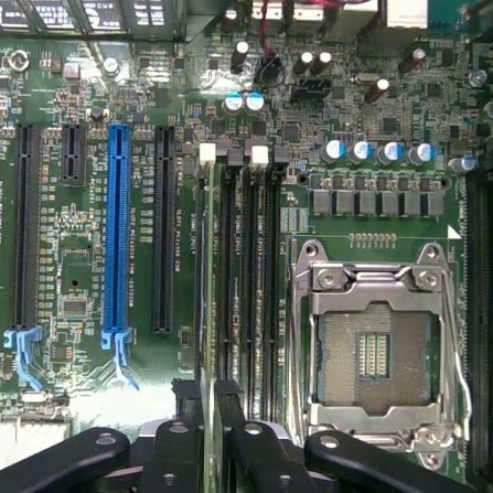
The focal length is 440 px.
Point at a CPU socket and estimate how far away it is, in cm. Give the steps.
Pixel: (376, 377)
Endpoints: (287, 351), (461, 357)
Size in the image = √((461 − 287)² + (357 − 351)²) = 174 px
Actual size ≈ 7.8 cm
Distance from the camera = focal length × actual size / size in the image = 440 × 7.8 / 174 = 19.7 cm
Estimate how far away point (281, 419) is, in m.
0.19
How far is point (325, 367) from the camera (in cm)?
19.3
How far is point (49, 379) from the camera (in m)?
0.19
